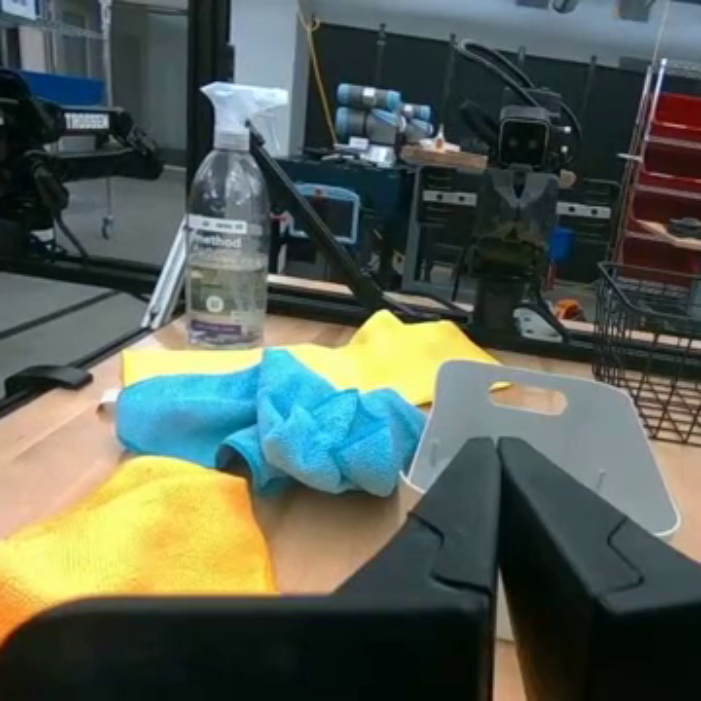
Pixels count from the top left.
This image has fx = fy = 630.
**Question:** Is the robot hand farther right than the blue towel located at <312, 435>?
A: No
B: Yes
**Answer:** B

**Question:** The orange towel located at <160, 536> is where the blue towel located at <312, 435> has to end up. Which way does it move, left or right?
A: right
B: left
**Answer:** B

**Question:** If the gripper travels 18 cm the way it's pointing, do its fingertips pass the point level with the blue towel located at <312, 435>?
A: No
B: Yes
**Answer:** A

